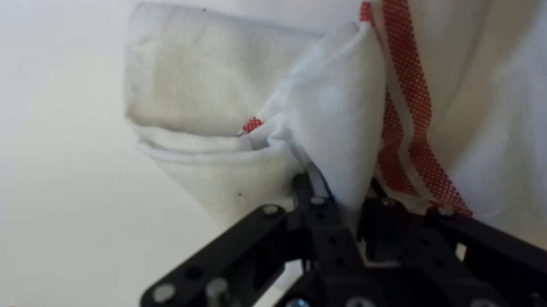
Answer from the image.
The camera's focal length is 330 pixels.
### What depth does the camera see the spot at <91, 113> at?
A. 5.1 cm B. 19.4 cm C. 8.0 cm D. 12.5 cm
B. 19.4 cm

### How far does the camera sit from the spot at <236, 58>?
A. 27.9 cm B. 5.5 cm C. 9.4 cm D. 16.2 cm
D. 16.2 cm

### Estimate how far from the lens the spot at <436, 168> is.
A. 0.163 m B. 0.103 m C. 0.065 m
A. 0.163 m

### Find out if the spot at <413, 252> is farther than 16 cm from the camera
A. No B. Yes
A. No

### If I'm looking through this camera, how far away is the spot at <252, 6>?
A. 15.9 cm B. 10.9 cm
A. 15.9 cm

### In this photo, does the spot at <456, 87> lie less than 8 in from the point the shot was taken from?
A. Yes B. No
A. Yes

